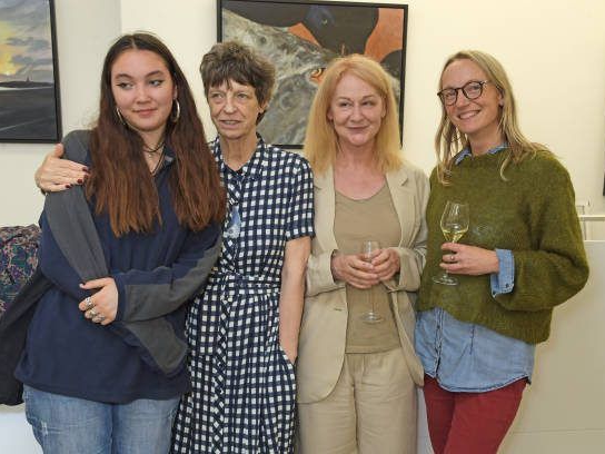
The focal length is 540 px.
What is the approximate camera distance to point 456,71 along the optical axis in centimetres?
160

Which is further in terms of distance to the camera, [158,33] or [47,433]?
[158,33]

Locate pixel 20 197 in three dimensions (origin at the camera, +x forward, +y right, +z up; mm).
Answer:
(3332, -1747, 183)

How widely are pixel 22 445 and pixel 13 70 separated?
2.20 meters

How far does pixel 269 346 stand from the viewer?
1619 mm

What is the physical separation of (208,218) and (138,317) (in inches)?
12.2

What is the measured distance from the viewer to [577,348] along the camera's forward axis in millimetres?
2035

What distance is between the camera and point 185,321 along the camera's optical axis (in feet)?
5.32

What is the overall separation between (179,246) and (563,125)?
298 centimetres

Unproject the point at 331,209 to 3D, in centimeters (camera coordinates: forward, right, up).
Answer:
(167, 9, 5)

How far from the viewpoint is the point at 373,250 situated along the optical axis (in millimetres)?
1540

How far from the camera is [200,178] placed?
145 centimetres

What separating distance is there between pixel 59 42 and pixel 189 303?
93.9 inches

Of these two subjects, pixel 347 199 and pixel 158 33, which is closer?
pixel 347 199

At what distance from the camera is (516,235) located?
4.99 ft

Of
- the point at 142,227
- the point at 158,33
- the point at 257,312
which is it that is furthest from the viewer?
the point at 158,33

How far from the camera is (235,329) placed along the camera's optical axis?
1.59 meters

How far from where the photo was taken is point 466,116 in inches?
62.2

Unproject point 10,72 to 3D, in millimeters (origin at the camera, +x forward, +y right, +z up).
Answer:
(3168, -1720, 907)

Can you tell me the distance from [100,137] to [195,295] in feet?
1.62

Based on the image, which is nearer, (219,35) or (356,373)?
(356,373)

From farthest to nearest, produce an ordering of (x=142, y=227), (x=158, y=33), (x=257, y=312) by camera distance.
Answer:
(x=158, y=33), (x=257, y=312), (x=142, y=227)

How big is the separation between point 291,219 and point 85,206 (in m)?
0.58
